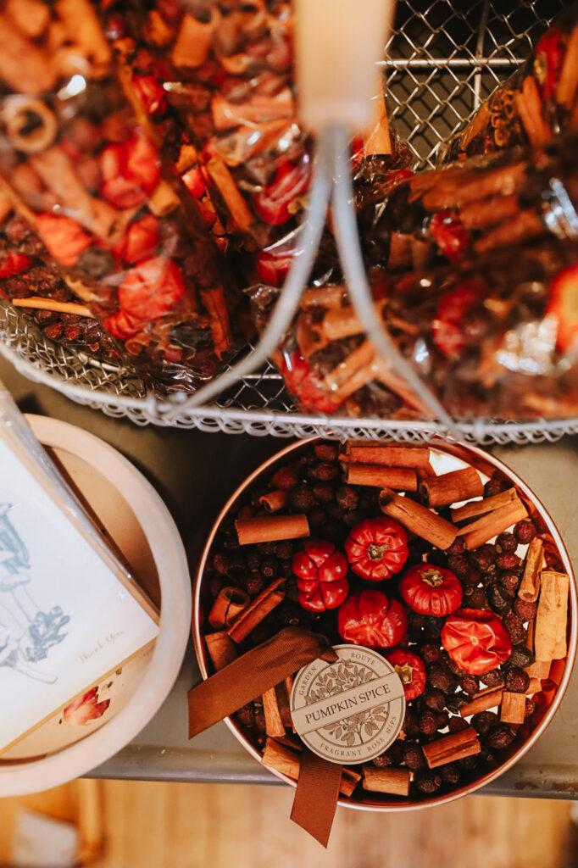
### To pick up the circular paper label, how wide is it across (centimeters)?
about 6.3 cm

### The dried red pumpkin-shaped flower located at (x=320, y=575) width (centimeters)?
about 2.7 cm

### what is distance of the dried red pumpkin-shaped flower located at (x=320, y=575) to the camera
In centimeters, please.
about 43.6 cm

